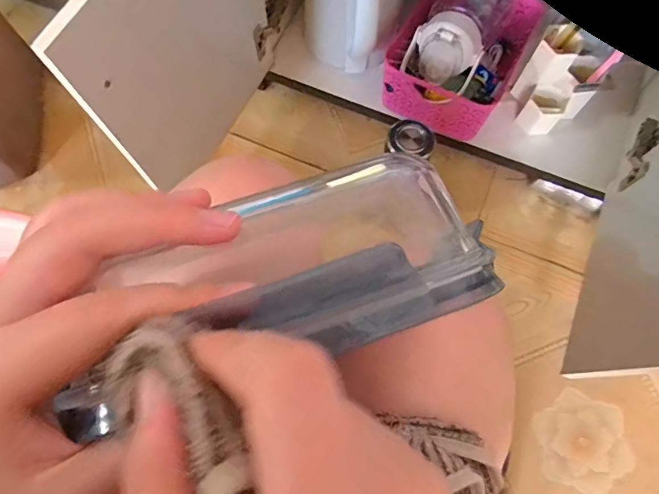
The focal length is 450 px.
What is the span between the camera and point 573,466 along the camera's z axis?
0.64 m

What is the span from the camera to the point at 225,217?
145 millimetres

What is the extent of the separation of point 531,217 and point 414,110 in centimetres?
27.1

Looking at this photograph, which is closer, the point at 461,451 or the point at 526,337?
the point at 461,451

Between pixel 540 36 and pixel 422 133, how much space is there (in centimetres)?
23.6

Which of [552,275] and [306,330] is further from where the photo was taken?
[552,275]

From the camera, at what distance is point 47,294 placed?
13.8 centimetres

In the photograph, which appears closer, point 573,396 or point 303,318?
point 303,318

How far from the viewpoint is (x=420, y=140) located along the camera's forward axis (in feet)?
1.89

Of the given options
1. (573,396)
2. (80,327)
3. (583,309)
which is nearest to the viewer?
(80,327)

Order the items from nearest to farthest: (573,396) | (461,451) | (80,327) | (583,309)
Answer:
(80,327) → (461,451) → (583,309) → (573,396)

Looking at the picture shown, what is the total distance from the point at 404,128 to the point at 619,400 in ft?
1.64

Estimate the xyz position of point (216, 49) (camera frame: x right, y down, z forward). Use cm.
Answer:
(-15.4, -27.0, 61.2)

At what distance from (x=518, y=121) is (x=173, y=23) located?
52.0 centimetres

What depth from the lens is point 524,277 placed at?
0.72m

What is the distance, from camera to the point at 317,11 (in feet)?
2.21

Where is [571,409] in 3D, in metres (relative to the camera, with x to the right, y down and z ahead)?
(0.355, 0.238, 0.657)

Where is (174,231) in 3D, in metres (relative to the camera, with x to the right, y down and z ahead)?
(-0.049, -0.005, 0.141)

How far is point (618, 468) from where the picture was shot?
24.68 inches

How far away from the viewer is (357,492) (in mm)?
96

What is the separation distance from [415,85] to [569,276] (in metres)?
0.39

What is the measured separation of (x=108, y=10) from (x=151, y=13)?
0.07 meters

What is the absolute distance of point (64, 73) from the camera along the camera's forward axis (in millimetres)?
390
